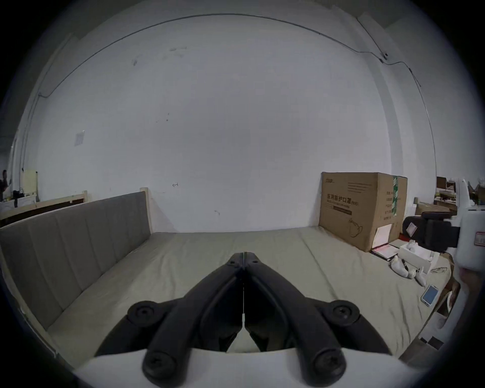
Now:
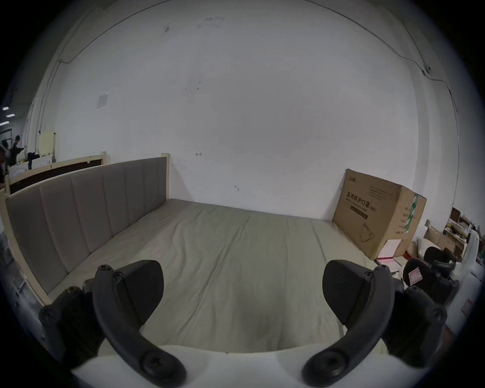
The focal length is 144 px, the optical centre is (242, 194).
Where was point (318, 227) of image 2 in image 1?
[305, 234]
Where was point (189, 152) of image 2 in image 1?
[166, 184]
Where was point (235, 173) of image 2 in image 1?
[213, 198]
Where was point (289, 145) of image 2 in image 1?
[261, 162]
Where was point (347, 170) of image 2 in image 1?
[322, 173]
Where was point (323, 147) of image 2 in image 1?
[294, 157]
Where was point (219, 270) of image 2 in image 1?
hidden
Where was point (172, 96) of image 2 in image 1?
[144, 131]
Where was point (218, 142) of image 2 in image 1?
[192, 170]
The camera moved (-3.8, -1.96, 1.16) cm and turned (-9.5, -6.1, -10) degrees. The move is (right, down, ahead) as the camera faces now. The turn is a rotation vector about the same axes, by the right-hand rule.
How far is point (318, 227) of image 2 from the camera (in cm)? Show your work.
Match in image 1: (305, 234)
Lens distortion: too large to triangulate
Estimated depth ≈ 100.2 cm
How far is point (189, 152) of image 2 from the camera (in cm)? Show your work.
Match in image 1: (166, 184)
Lens distortion: too large to triangulate
Estimated depth ≈ 105.8 cm
